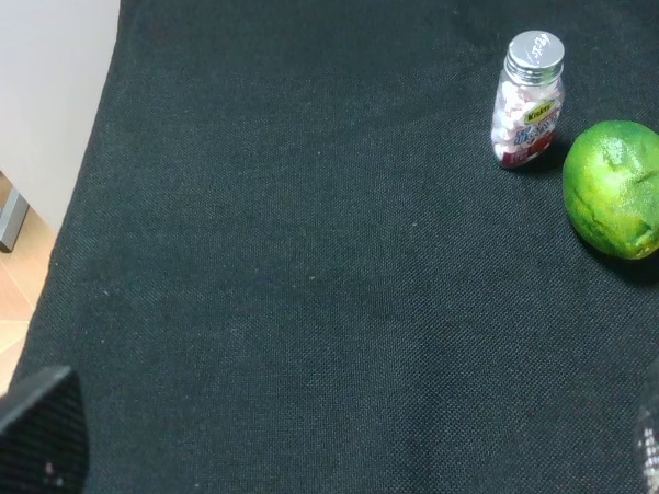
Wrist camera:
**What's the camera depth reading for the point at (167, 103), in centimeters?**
48.9 cm

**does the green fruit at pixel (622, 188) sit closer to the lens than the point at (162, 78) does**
yes

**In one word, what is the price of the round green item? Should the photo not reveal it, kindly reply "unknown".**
Unknown

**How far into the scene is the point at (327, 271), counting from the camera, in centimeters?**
39.8 cm

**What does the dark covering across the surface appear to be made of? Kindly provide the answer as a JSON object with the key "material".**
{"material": "fabric"}

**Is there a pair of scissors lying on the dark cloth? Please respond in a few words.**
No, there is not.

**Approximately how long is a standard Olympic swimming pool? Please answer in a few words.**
Fifty metres long.

